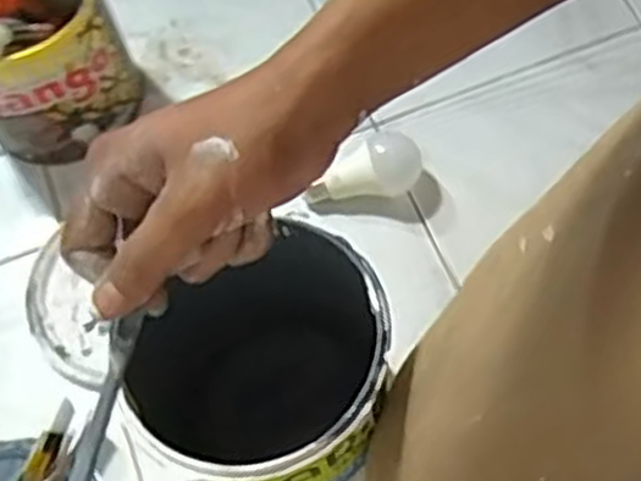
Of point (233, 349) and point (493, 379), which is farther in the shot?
point (233, 349)

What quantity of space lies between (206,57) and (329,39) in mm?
584

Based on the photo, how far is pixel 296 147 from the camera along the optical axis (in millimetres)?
413

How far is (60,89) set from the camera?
2.741 ft

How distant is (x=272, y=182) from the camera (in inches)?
16.12

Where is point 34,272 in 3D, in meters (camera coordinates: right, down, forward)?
(-0.254, 0.029, 0.860)

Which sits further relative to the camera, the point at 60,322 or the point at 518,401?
the point at 60,322

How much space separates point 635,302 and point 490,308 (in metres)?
0.103

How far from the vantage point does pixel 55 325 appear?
0.837m

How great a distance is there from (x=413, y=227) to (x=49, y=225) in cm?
34.9

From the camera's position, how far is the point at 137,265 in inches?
16.13

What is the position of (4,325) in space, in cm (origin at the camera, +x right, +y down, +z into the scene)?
(-27.9, 7.5, 85.6)

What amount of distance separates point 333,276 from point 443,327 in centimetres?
21.3

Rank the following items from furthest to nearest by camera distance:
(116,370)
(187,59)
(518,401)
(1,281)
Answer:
(187,59), (1,281), (518,401), (116,370)

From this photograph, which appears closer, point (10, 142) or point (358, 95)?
point (358, 95)

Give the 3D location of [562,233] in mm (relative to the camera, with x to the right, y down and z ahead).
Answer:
(147, -4, 542)

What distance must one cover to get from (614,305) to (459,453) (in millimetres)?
144

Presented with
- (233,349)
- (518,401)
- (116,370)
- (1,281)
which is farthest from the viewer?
(1,281)

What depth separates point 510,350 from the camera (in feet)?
1.822

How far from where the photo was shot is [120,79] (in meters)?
0.887

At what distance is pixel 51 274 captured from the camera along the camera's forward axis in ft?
2.791

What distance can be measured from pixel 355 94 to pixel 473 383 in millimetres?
231

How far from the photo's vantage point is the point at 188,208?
15.60 inches
